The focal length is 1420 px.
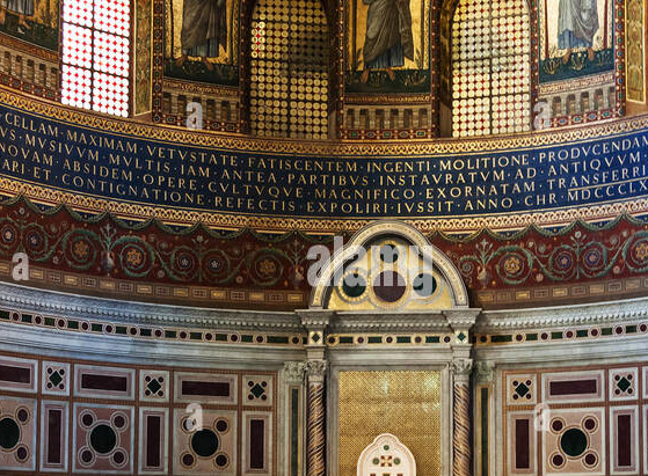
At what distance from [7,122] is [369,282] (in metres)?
7.90

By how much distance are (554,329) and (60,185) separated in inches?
393

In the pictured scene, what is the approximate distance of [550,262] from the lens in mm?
28420

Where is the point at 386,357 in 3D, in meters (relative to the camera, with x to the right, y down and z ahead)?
(1.27, 2.42, 28.71)

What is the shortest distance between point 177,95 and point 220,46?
145cm

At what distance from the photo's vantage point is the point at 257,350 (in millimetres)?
28786

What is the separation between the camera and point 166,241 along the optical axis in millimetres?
28490

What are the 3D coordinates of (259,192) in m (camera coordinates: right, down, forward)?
(-1.34, -0.93, 29.59)

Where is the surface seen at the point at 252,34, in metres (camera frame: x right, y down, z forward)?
(-1.52, -4.33, 30.64)

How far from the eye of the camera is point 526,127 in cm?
2952

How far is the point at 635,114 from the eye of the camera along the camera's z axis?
28057 mm

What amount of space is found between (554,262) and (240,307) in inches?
252

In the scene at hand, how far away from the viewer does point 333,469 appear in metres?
28.3

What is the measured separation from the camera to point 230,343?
2863cm

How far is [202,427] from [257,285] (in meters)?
3.17

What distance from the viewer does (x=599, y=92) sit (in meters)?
28.7

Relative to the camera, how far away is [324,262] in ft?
96.6

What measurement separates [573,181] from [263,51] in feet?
23.6
